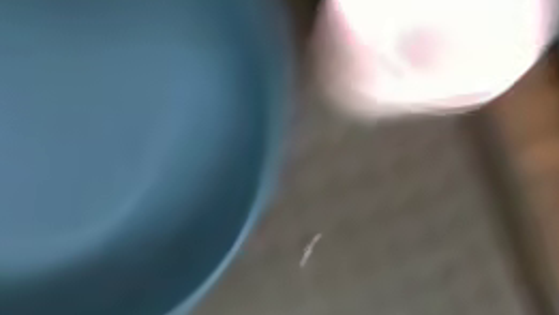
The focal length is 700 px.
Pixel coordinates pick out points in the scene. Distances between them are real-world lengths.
Determine the distance from point (448, 286) to point (444, 204). Reply in plain English. Answer: 0.037 m
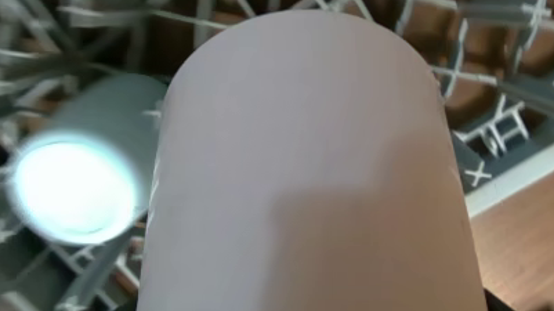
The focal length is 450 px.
Determine the distance from point (105, 35) to point (517, 199). Reply in plain English. Answer: 0.291 m
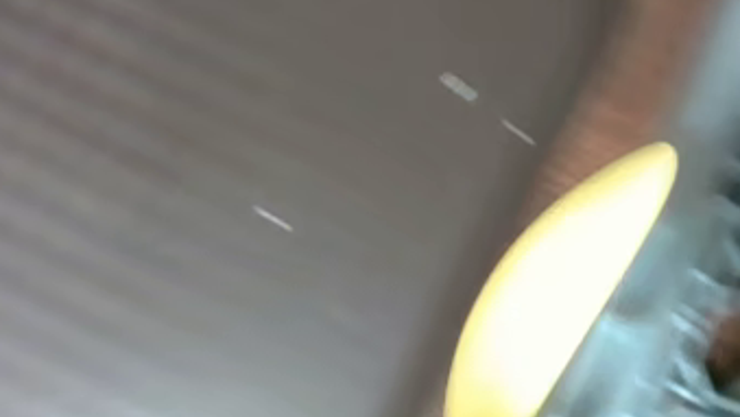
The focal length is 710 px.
Determine the distance from point (559, 171) to point (363, 212). Reply in plain English. Answer: 0.088 m
